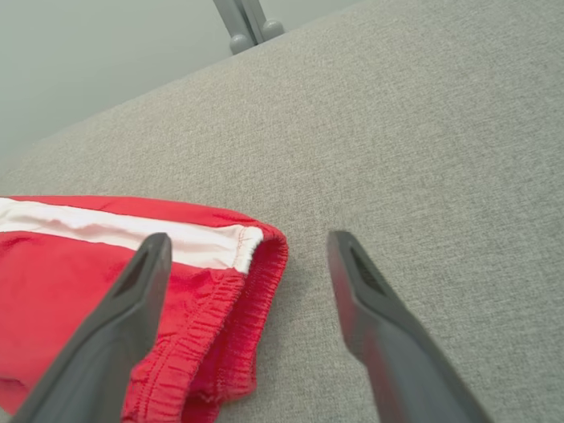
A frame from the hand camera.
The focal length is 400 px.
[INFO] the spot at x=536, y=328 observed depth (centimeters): 17.8
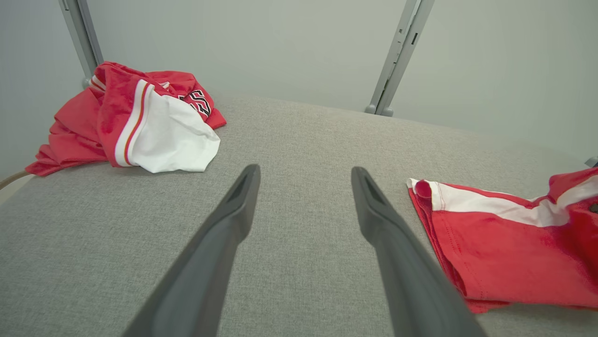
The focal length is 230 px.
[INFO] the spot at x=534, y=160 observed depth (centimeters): 45.2
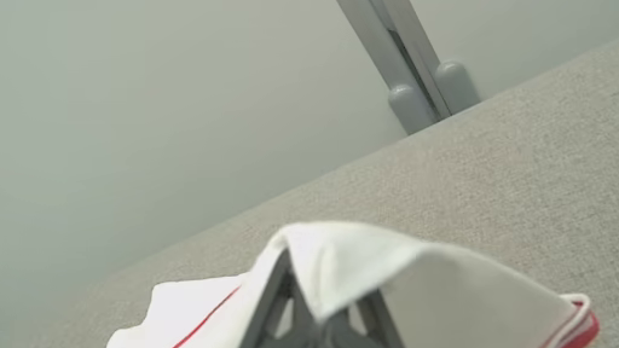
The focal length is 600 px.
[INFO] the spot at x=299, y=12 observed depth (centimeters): 77.6
